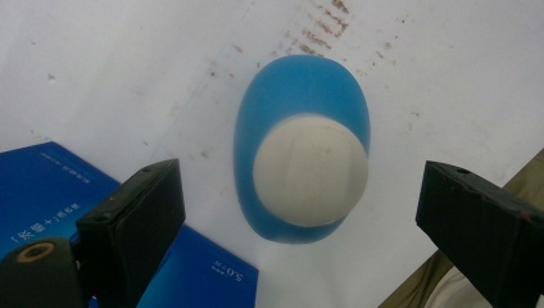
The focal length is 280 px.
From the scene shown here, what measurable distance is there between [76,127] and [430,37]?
34.5 cm

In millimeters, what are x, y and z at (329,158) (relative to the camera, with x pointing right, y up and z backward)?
(14, -1, -69)

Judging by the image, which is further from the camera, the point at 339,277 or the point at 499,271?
the point at 339,277

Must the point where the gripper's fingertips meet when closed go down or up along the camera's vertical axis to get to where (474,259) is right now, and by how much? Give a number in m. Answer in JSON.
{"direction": "down", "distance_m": 0.021}

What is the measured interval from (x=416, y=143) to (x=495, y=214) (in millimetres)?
230

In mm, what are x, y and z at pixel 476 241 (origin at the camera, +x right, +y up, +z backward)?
(54, -23, -72)

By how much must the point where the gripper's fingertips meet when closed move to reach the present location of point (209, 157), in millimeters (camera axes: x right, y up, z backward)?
(-71, 5, -162)

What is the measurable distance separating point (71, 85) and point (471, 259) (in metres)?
0.319

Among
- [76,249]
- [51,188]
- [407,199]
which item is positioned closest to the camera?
[76,249]

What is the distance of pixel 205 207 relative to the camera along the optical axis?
0.288 meters

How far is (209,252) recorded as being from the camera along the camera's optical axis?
28.0cm

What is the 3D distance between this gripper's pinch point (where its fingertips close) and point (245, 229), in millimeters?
198

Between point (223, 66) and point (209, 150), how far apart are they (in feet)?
0.267

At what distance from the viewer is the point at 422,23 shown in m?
0.250

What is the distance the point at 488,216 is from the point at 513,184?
1.370 ft

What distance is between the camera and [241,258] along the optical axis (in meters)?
0.304

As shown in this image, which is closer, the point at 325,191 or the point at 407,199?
the point at 325,191

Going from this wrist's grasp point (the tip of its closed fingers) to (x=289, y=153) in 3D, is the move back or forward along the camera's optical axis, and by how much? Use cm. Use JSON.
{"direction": "back", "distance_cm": 4.2}

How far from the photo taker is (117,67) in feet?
0.837

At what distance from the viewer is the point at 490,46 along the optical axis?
0.251 metres

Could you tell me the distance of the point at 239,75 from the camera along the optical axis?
10.15 inches

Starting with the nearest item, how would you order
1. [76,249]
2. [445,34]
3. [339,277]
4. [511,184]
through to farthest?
[76,249] → [445,34] → [339,277] → [511,184]

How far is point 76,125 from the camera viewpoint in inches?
10.57

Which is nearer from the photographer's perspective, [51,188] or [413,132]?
[51,188]

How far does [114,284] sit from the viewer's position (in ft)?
0.212

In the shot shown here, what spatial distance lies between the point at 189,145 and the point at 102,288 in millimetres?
216

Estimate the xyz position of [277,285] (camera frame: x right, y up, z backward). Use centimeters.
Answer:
(0.6, -14.7, -31.3)
